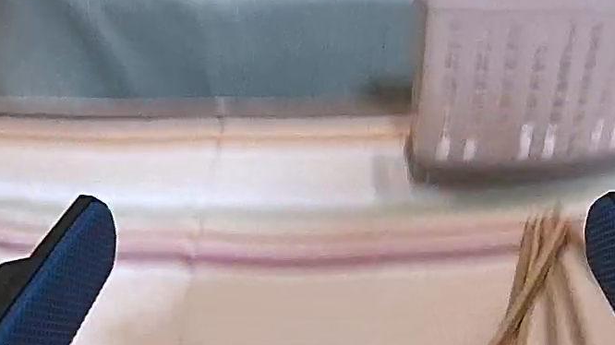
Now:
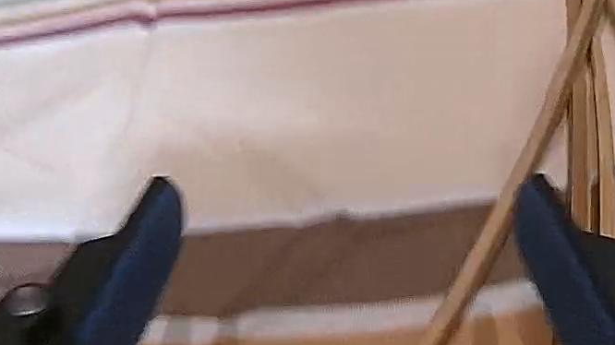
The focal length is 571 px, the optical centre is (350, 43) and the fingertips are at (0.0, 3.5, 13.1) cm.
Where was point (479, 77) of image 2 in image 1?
out of view
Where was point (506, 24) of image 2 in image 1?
[464, 293]
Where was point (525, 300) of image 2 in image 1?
out of view
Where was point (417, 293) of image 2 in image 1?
out of view
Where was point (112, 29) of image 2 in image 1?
[159, 263]
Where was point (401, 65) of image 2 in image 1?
[376, 329]
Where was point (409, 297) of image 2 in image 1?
out of view
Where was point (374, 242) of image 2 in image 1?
out of view
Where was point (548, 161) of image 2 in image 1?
out of view
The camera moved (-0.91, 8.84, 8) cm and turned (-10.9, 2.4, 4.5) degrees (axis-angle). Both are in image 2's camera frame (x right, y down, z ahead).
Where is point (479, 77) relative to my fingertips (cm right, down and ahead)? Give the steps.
Match in image 1: out of view, so can't triangulate
Depth ≈ 21.3 cm
Right of the camera = (x − centre x) × depth ÷ focal length = (479 − 350) × 21.3 ÷ 571 = 4.8 cm
Down from the camera = (y − centre y) × depth ÷ focal length = (77 − 43) × 21.3 ÷ 571 = 1.3 cm
From the fingertips = (right, down, depth) − fingertips = (4.8, 1.3, 21.3) − (0.0, 3.5, 13.1) = (4.8, -2.2, 8.2) cm
Would the fingertips close on that exact spot? no
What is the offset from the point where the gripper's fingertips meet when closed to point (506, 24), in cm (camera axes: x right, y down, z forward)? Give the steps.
Match in image 1: (464, 293)
Lens distortion: too large to triangulate
Depth ≈ 24.3 cm
Right of the camera ≈ 6.8 cm
Down from the camera ≈ -0.8 cm
From the fingertips = (right, down, depth) − fingertips = (6.8, -0.8, 24.3) − (0.0, 3.5, 13.1) = (6.8, -4.3, 11.2) cm
Would the fingertips close on that exact spot? no
